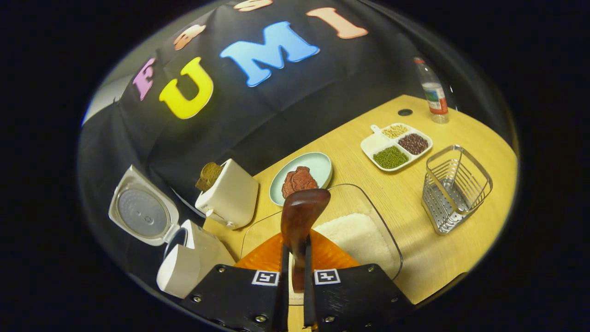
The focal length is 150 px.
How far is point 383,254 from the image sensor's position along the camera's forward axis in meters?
0.16

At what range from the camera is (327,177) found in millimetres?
340

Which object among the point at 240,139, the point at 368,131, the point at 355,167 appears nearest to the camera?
the point at 355,167

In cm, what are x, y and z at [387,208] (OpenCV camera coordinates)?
(16.5, 8.0, 21.6)

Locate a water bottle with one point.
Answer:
(433, 91)

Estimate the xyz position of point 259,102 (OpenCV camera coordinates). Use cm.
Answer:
(-14.9, -31.5, 54.7)

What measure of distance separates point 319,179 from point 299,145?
342 mm

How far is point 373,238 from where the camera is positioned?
0.618 feet

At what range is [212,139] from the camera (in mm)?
623

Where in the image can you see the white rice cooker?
(189, 268)

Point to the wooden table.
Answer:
[461, 254]

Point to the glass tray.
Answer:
[259, 233]

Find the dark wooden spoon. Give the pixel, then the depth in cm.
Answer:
(302, 212), 9.2 cm

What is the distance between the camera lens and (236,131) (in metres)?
0.62

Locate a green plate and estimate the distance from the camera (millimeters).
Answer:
(318, 168), 416 millimeters

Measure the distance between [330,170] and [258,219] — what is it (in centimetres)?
26.3

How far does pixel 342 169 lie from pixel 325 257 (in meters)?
0.30

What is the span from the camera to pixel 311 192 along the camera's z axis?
9.4 cm

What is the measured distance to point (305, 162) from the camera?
18.53 inches

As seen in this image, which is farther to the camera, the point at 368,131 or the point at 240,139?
the point at 240,139

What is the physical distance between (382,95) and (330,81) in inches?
10.23

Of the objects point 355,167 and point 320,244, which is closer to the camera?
point 320,244

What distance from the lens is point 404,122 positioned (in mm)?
339
